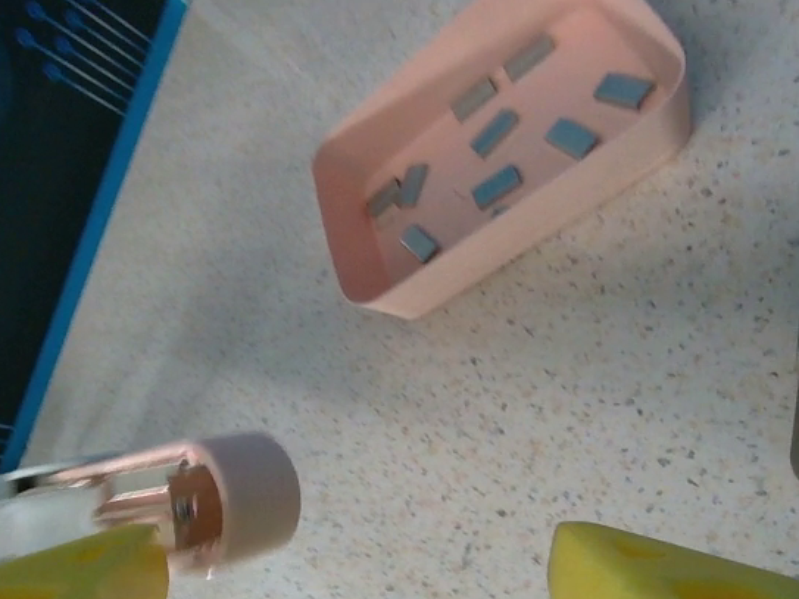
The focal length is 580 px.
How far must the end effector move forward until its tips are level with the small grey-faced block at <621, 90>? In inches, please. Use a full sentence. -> In the pointing direction, the distance still to close between the jaws and the small grey-faced block at <621, 90> is 9.0 inches.
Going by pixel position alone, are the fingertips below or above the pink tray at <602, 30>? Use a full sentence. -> The fingertips appear below the pink tray at <602, 30> in the photo.
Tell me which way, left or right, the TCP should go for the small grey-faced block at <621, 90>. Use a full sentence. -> To center on the small grey-faced block at <621, 90>, the arm must translate right.
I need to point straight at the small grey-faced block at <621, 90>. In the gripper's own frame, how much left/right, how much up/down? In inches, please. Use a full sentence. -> In the tool frame, pointing the fingers straight at the small grey-faced block at <621, 90> calls for a shift of 5.0 inches to the right and 2.3 inches up.
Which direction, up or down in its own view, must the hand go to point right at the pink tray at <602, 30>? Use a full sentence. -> In the gripper's camera frame, the direction toward the pink tray is up.
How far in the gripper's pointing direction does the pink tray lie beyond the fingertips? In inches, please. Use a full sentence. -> Counting only the direction the gripper points, the pink tray is ahead of the jaw tips by 10.5 inches.
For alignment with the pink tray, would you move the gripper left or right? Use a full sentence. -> From the hand's current position, the pink tray is to the right.
